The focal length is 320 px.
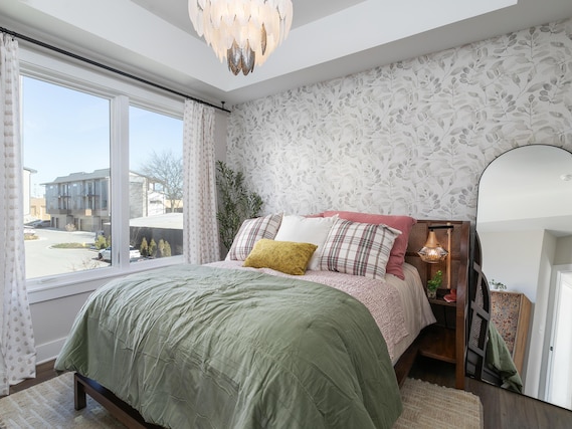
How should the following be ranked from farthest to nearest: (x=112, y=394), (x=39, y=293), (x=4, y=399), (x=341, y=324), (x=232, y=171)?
(x=232, y=171)
(x=39, y=293)
(x=4, y=399)
(x=112, y=394)
(x=341, y=324)

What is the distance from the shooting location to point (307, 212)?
3.32 m

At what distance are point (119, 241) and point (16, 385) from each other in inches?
48.4

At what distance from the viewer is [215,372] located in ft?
3.77

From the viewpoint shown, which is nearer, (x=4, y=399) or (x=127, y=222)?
(x=4, y=399)

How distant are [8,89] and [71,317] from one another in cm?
172

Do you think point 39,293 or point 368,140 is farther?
point 368,140

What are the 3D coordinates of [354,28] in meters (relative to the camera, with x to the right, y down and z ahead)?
(0.55, -1.51, 2.60)

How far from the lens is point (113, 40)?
2.43 metres

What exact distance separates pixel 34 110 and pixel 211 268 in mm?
1849

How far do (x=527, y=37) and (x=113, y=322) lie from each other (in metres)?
3.16

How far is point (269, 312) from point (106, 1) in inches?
103

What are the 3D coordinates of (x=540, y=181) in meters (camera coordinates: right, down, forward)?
(1.66, -0.22, 2.11)

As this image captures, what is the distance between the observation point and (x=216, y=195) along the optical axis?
3.79 metres

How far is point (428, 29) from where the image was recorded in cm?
225

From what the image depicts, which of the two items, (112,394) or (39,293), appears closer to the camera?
(112,394)

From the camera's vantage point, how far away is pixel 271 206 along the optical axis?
141 inches

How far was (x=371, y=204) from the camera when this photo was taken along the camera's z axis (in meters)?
2.92

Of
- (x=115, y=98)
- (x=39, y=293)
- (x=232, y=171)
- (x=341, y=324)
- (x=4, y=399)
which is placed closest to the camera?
(x=341, y=324)

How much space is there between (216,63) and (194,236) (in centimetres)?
181

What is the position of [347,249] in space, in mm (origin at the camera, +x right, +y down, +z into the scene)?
(421, 242, 2209)

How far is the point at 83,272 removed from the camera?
2693 mm

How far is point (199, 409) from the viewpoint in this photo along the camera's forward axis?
1.19 meters
